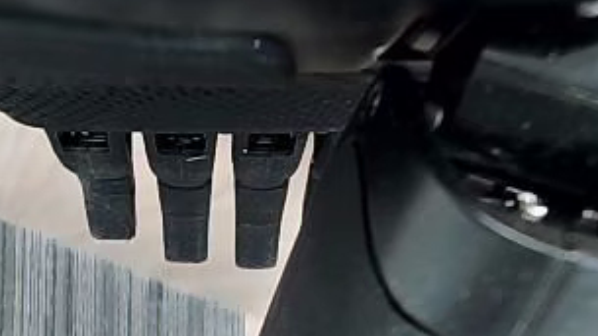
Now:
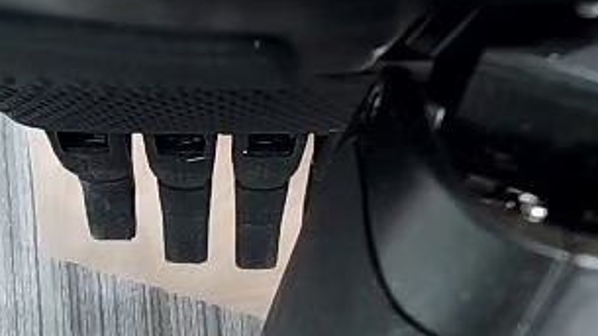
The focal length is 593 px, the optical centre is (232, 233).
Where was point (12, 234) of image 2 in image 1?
out of view
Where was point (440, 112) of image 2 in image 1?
on the gripper
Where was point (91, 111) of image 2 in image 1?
on the gripper
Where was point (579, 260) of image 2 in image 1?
on the gripper
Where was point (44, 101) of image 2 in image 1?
on the gripper
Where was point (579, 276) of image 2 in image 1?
on the gripper
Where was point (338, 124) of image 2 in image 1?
on the gripper
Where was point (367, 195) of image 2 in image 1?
on the gripper
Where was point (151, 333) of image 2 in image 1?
out of view
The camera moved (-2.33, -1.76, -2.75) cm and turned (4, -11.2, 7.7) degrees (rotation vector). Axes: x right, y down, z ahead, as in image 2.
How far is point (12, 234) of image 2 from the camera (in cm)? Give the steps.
In image 1: out of view, so can't triangulate
Depth by eye ≈ 64.3 cm
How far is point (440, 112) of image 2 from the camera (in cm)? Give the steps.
In image 1: it moves with the camera, so can't triangulate
Depth by eye ≈ 5.7 cm
